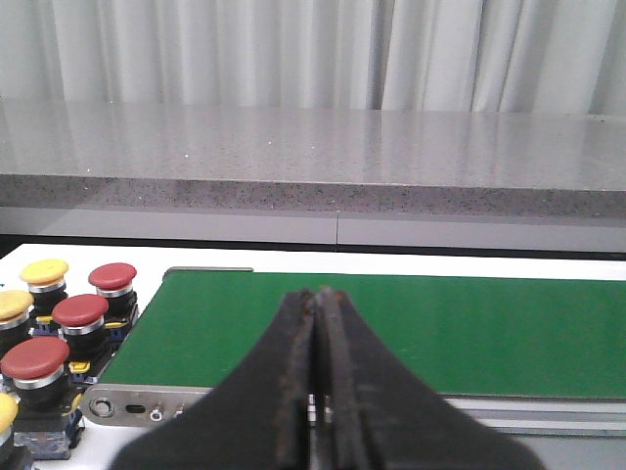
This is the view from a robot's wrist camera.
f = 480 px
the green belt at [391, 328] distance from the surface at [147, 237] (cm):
40
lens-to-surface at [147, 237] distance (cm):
64
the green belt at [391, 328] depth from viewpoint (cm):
35
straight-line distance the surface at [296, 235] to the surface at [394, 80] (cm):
51
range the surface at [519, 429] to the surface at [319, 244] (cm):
38
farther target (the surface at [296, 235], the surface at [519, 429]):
surface at [296, 235]
